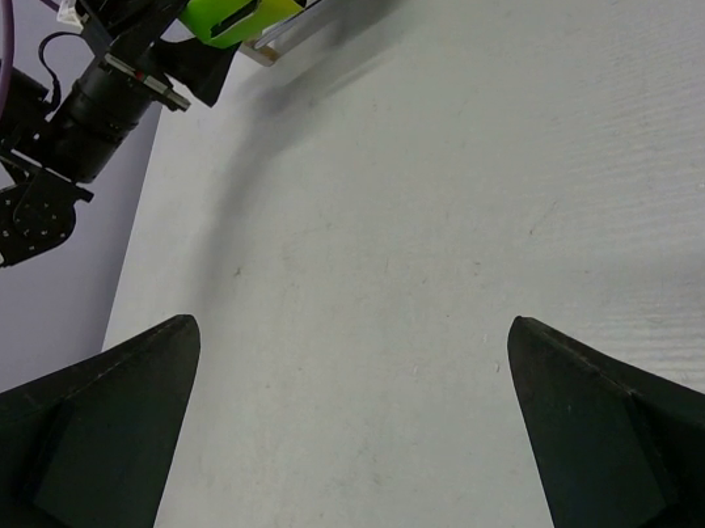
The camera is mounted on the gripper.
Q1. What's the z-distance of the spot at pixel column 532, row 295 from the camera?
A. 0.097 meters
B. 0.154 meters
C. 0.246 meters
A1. C.

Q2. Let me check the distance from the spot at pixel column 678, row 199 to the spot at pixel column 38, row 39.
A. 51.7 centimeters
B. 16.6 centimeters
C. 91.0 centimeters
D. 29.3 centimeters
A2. C.

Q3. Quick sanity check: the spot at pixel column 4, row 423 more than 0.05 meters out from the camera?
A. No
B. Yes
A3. B.

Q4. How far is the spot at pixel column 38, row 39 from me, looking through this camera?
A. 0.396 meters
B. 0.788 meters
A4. B.

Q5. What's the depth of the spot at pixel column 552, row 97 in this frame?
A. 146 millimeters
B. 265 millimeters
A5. B.

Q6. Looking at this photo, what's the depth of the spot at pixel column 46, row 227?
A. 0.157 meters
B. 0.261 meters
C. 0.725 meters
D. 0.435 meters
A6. D.

